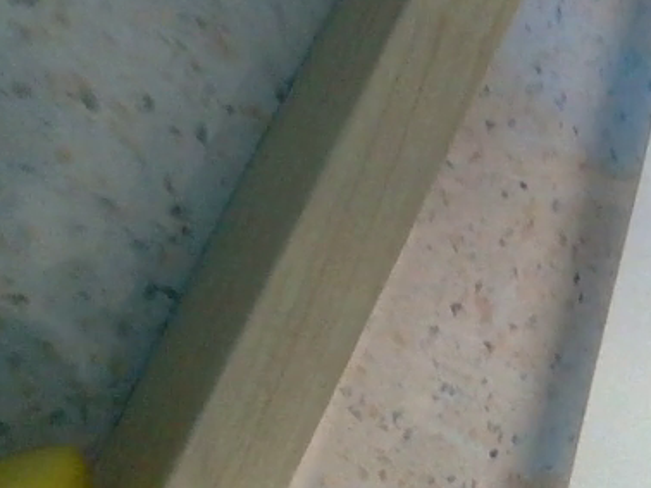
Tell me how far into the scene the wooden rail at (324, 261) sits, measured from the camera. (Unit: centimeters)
Approx. 10.4 cm

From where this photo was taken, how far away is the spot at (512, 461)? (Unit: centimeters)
Approx. 15.4 cm

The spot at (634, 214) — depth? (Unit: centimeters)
Approx. 15.9 cm

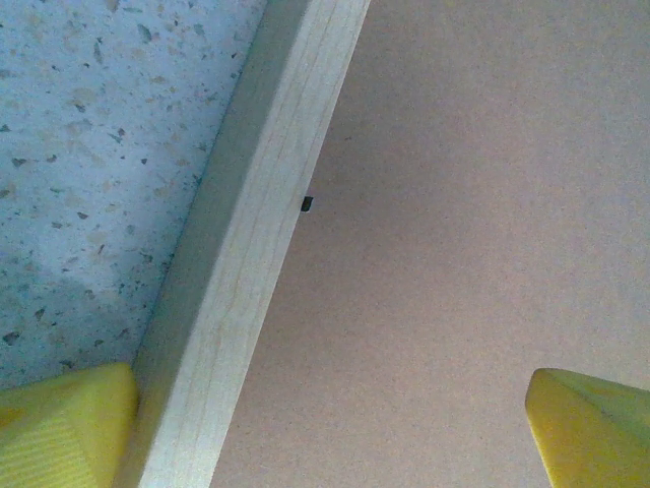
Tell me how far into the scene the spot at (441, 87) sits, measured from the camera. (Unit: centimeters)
Approx. 17.1 cm

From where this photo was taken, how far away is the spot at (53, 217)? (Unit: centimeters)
Approx. 9.0 cm

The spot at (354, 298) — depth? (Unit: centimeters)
Approx. 15.9 cm

